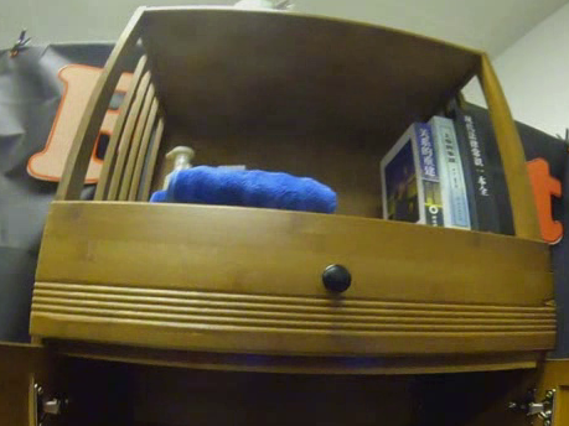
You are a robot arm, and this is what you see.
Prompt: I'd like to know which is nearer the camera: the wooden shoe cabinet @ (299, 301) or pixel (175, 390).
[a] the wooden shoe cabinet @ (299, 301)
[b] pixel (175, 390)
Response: [a] the wooden shoe cabinet @ (299, 301)

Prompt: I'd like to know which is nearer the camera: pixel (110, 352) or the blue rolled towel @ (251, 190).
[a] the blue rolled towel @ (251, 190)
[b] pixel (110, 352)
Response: [b] pixel (110, 352)

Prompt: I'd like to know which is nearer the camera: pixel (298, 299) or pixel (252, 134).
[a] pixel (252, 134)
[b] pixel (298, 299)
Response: [b] pixel (298, 299)

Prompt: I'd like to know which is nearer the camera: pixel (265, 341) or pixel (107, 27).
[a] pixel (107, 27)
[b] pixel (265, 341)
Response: [b] pixel (265, 341)

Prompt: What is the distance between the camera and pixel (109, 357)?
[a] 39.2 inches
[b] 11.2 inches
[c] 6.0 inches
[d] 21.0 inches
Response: [b] 11.2 inches

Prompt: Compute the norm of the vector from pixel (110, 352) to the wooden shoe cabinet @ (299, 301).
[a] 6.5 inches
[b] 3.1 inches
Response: [a] 6.5 inches

